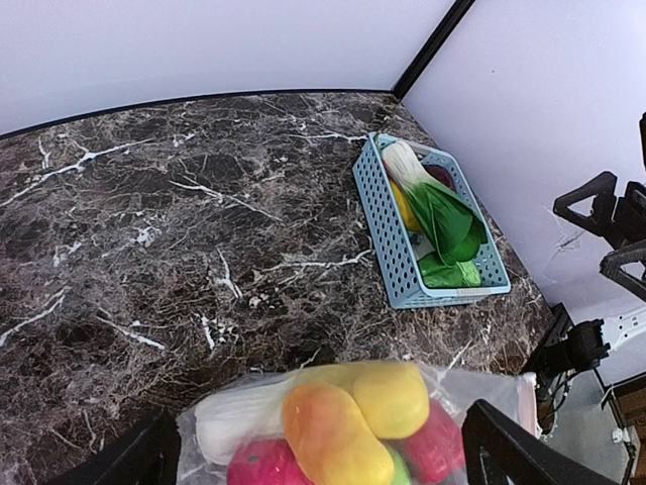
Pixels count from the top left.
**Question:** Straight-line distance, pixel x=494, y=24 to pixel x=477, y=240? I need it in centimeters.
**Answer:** 59.7 centimeters

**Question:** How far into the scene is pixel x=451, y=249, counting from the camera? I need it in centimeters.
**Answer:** 42.3 centimeters

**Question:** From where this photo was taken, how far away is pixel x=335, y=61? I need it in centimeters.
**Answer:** 69.3 centimeters

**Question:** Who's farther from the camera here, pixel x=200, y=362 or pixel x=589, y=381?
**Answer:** pixel x=589, y=381

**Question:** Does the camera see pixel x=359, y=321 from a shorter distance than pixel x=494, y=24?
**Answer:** yes

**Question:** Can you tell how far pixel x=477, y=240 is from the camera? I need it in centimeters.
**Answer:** 44.6 centimeters

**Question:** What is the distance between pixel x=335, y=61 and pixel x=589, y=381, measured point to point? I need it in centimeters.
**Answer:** 97.6 centimeters

